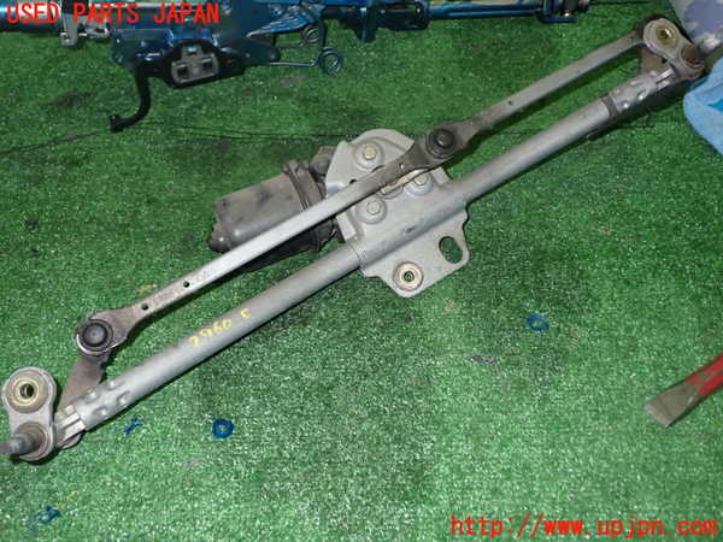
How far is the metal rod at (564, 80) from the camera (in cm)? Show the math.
Edges: (477, 124), (639, 36)
Actual size ≈ 17.6 cm
Size in the image = √((639 − 477)² + (124 − 36)²) = 184 px
Focal length ≈ 670 px
Depth = focal length × actual size ÷ size in the image = 670 × 17.6 ÷ 184 = 64.1 cm
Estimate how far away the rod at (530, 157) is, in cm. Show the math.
Edges: (455, 193), (611, 107)
Actual size ≈ 16.6 cm
Size in the image = √((611 − 455)² + (193 − 107)²) = 178 px
Depth = focal length × actual size ÷ size in the image = 670 × 16.6 ÷ 178 = 62.5 cm
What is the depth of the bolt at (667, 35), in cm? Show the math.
Edges: (655, 34), (678, 34)
Actual size ≈ 2.4 cm
Size in the image = 678 − 655 = 23 px
Depth = focal length × actual size ÷ size in the image = 670 × 2.4 ÷ 23 = 69.9 cm
